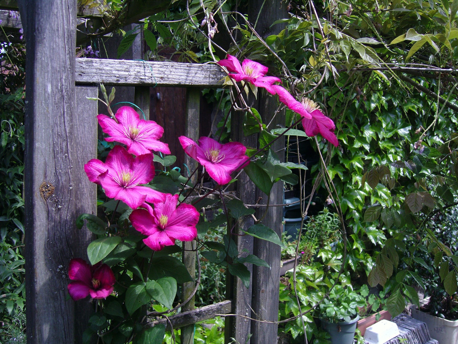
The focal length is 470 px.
At its longest, the dark magenta flower at <124, 177> measures roughly 14 centimetres.
In real life, the horizontal wooden beam at <146, 73> is about 30 centimetres long.
The camera depth at the horizontal wooden beam at <146, 73> is 97 centimetres.
